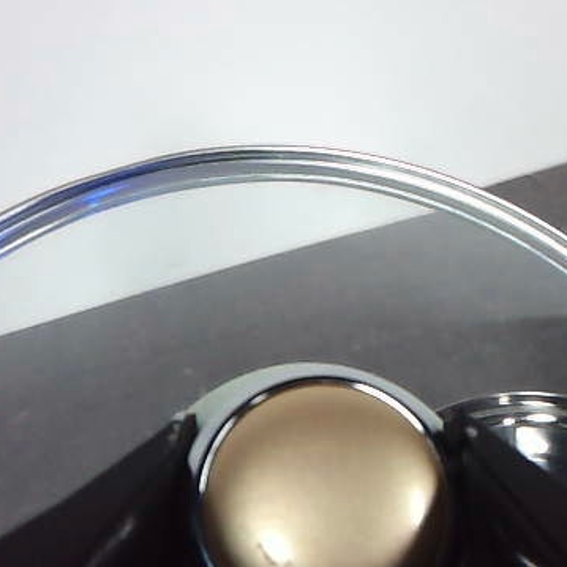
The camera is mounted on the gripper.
Does reaching the lid at (280, 171) mean moving the hand left or right?

left

In the gripper's own coordinates, how far up or down is the lid at (280, 171) from its approach axis? Answer in cm.

3.4 up

How far is the lid at (280, 171) in front of your fingers, counting only the direction they point? Answer in cm. Leave out the unit.

7.7

